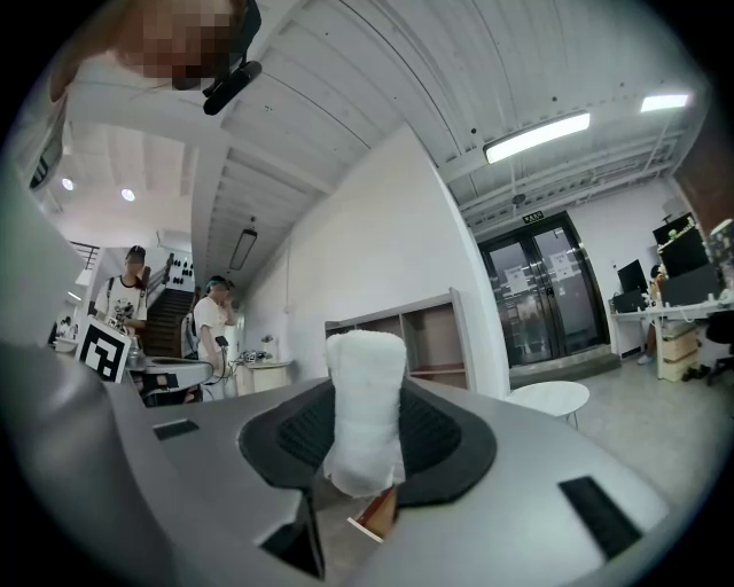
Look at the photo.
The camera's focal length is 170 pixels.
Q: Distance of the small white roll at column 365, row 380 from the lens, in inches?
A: 3.7
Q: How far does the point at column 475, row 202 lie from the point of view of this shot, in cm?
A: 209.1
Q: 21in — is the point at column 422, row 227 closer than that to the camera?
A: No
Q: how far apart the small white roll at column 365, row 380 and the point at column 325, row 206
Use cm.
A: 200.3
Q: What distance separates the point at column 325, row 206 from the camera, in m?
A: 1.770
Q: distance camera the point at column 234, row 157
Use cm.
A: 122.3
